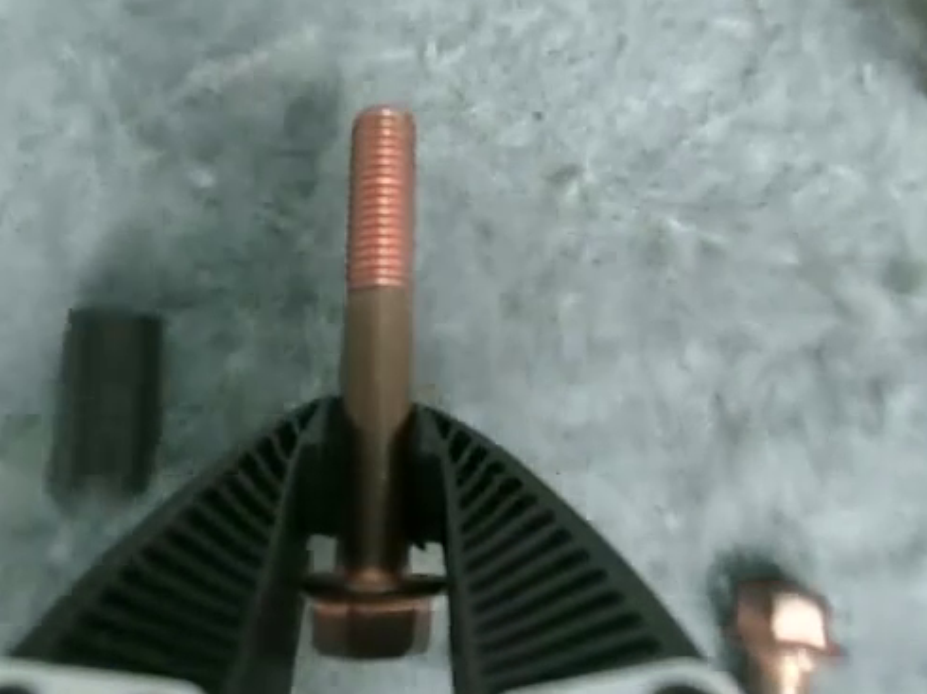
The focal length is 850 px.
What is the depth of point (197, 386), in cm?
17.0
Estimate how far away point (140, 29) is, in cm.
19.6
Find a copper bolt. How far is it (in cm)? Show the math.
Position in the image: (377, 254)
Edge pixels: (376, 106), (376, 657)
Span in pixels = 657 - 106 = 551 px
Actual span: about 8.3 cm
Depth = focal length * actual span / span in pixels = 850 * 8.3 / 551 = 12.8 cm
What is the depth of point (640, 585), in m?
0.088
